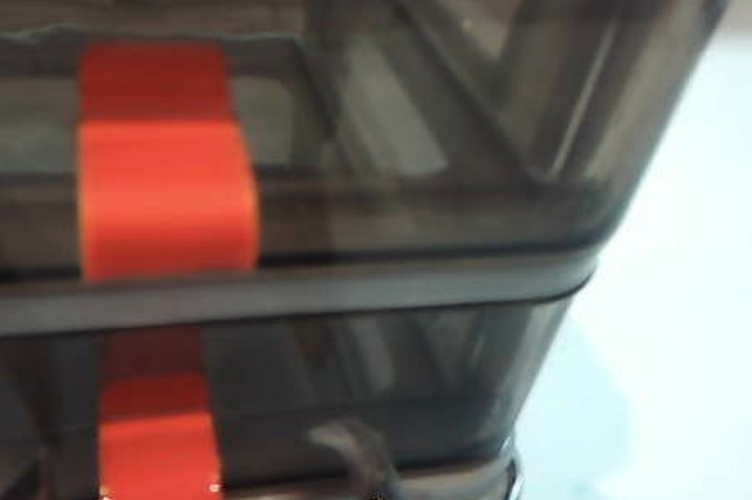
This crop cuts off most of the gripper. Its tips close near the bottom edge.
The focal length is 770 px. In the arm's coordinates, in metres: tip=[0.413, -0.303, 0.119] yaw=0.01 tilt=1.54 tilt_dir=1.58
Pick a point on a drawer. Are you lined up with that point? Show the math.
Drawer: at (164, 461)
Spot straight below the gripper: (205, 489)
Offset right in the image ≈ -0.006 m
Offset up in the image ≈ 0.006 m
Image right, in the arm's axes = (cos(yaw), sin(yaw)) = (cos(0.01), sin(0.01)) = (1.000, 0.010)
Image up, in the arm's axes = (-sin(yaw), cos(yaw)) = (-0.010, 1.000)
Move = offset right × image right + offset up × image up = -0.006 × (1.000, 0.010) + 0.006 × (-0.010, 1.000) = (-0.006, 0.006) m
New position = tip + move = (0.413, -0.303) + (-0.006, 0.006) = (0.407, -0.297) m
Distance to move = √((-0.006)² + 0.006²) = 0.008 m
Lined up (within 0.02 m)? 0.008 < 0.02, so yes
